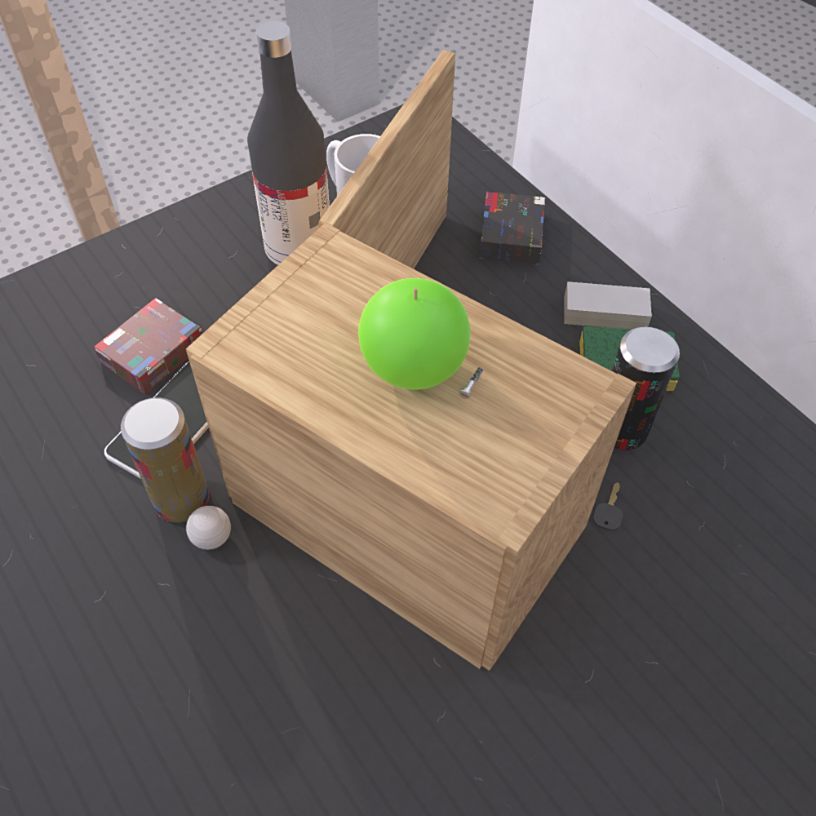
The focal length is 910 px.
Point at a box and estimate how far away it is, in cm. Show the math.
Pixel: (512, 228)
Edge pixels: (483, 224), (542, 230)
Apparent span = √((542 − 483)² + (230 − 224)²) = 59 px
True span ≈ 6.9 cm
Distance = focal length × true span ÷ apparent span = 910 × 6.9 ÷ 59 = 106.4 cm
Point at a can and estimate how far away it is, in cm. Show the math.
Pixel: (165, 458)
Edge pixels: (138, 472), (194, 448)
Apparent span = √((194 − 138)² + (472 − 448)²) = 61 px
True span ≈ 5.2 cm
Distance = focal length × true span ÷ apparent span = 910 × 5.2 ÷ 61 = 77.6 cm
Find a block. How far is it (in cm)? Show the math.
Pixel: (607, 306)
Edge pixels: (565, 302), (650, 309)
Apparent span = √((650 − 565)² + (309 − 302)²) = 85 px
True span ≈ 9.3 cm
Distance = focal length × true span ÷ apparent span = 910 × 9.3 ÷ 85 = 99.6 cm
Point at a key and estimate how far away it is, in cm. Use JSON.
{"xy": [609, 512], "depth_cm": 87.1}
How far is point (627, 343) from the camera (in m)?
0.82
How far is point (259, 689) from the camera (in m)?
0.77
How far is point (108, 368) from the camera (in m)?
0.97
